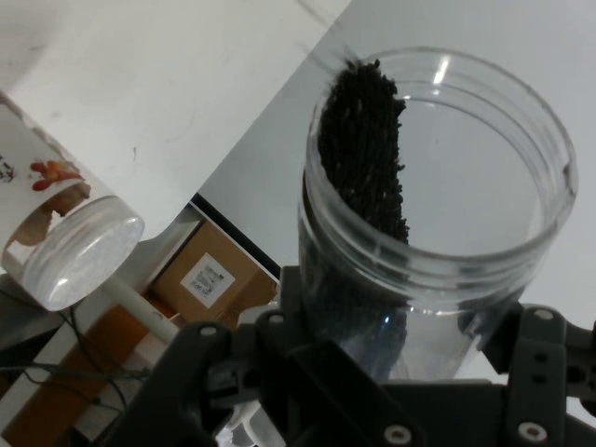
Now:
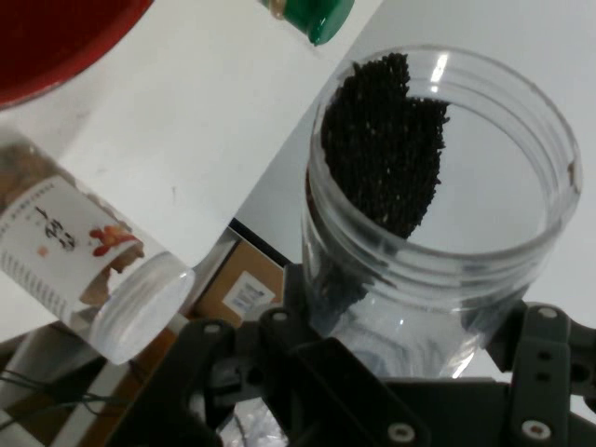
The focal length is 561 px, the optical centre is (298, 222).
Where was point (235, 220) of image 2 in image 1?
[198, 195]
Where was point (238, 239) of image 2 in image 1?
[202, 219]
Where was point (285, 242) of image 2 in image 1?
[251, 225]
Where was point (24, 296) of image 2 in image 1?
out of view
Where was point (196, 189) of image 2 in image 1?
[158, 153]
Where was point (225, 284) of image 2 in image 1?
[185, 265]
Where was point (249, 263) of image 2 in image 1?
[211, 245]
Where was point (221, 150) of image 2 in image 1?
[188, 115]
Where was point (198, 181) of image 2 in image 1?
[162, 145]
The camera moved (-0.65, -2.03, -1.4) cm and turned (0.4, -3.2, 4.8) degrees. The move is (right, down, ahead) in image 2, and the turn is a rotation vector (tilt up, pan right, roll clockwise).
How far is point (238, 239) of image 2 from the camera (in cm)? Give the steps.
In image 1: (202, 219)
Lens distortion: small
With the camera's turn undone = (202, 219) rotated by (-0.4, 3.2, -4.8) degrees = (234, 230)
Shift in y = 230 - 239 = -9 px, too small to triangulate
Depth ≈ 134.1 cm
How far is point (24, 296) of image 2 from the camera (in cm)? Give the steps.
In image 1: out of view, so can't triangulate
Depth ≈ 43.7 cm
